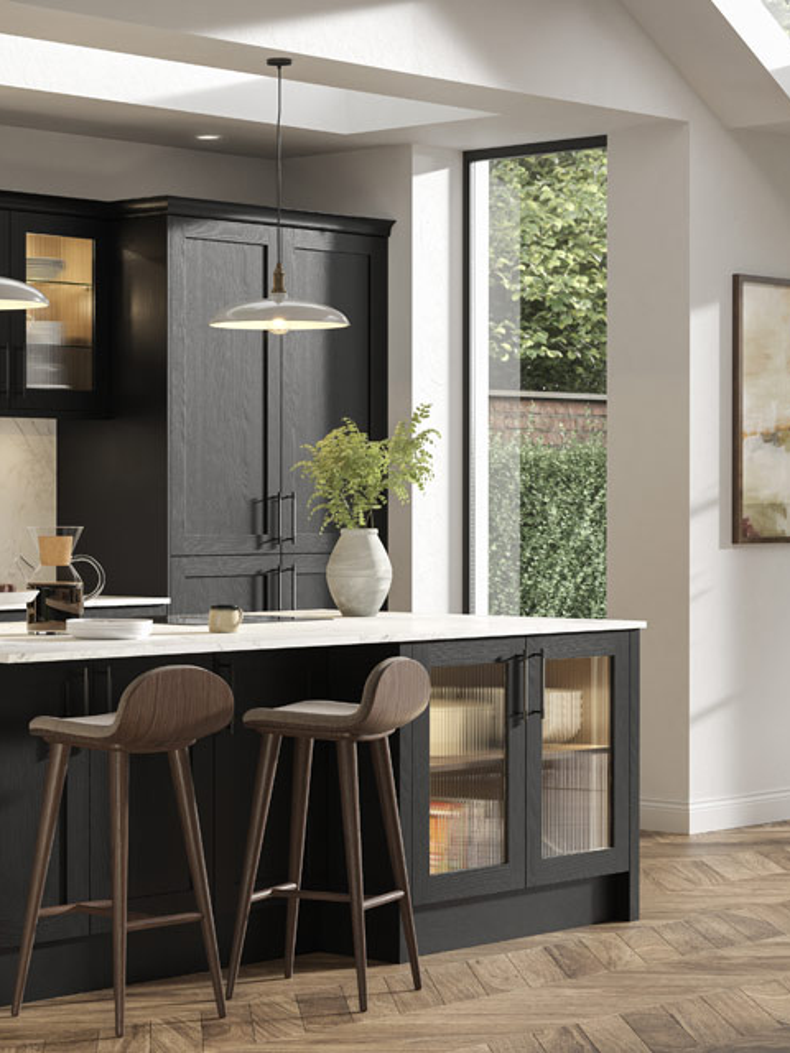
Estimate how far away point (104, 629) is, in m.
5.066
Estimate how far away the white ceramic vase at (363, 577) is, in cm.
599.2
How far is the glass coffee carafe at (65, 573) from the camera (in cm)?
525.8
